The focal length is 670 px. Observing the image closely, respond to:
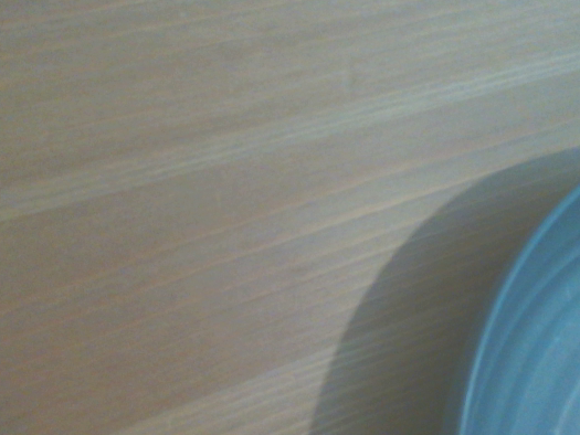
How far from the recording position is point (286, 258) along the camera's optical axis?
0.148 metres

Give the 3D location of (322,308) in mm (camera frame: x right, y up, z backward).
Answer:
(7, -20, -149)

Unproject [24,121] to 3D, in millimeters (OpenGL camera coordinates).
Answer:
(-53, 19, -136)

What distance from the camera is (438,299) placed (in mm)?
158

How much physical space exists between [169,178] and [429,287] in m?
0.065

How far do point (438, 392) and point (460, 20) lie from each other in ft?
0.306

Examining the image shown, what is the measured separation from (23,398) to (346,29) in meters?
0.108

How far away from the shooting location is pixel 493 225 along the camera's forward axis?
0.166 metres

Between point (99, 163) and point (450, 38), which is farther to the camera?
point (450, 38)

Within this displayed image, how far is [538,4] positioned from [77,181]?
0.421ft

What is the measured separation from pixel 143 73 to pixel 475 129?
0.270 feet

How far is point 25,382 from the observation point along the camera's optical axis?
128mm

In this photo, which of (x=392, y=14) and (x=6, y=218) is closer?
(x=6, y=218)

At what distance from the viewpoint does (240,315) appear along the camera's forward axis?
0.143 meters

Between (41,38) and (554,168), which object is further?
(554,168)

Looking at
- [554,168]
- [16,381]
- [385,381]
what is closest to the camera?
[16,381]

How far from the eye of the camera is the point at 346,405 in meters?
0.147

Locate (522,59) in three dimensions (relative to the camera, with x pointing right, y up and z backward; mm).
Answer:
(61, 42, -176)

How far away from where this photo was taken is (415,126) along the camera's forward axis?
16.3cm

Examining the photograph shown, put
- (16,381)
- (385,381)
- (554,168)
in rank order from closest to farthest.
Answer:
(16,381) < (385,381) < (554,168)

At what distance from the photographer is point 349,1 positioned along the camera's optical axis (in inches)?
6.43

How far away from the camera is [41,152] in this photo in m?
0.136
